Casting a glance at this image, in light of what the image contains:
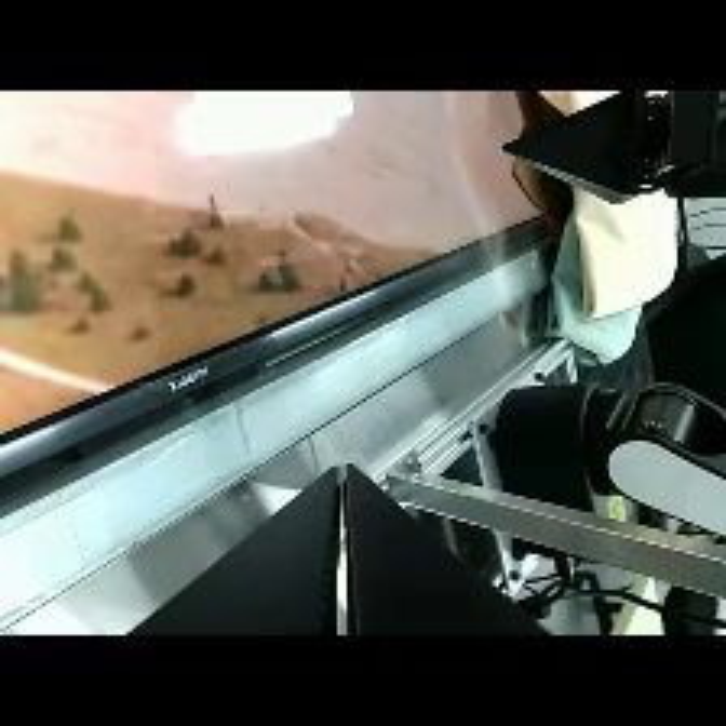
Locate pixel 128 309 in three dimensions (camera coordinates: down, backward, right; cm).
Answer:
(-3.2, -37.0, -10.0)

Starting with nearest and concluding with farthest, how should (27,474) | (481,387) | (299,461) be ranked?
(27,474)
(299,461)
(481,387)

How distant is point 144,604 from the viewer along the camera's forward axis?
35.3cm

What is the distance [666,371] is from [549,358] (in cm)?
87.7

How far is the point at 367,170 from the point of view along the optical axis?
21.31 inches

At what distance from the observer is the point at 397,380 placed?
1.789 ft

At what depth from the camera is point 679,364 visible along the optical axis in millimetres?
1499

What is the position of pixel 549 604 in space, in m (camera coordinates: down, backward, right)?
(0.197, -0.668, 0.181)

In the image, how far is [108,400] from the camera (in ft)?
1.180

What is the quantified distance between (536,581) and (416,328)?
26.9cm

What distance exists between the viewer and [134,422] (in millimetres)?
368

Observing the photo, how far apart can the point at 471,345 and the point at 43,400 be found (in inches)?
15.48

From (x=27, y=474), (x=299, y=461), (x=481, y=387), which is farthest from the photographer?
(x=481, y=387)

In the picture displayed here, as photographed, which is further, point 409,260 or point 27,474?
point 409,260

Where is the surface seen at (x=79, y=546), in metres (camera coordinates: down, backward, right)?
(0.072, -0.327, -0.109)

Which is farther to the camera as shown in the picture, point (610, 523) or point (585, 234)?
point (585, 234)

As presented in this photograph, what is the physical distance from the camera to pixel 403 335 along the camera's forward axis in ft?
1.827

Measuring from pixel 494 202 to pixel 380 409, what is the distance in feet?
0.899

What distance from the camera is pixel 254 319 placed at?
441 mm

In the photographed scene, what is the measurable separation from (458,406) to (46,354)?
13.95 inches

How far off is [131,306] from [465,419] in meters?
0.308

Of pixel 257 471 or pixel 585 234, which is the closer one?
pixel 257 471

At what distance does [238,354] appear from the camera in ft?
1.410
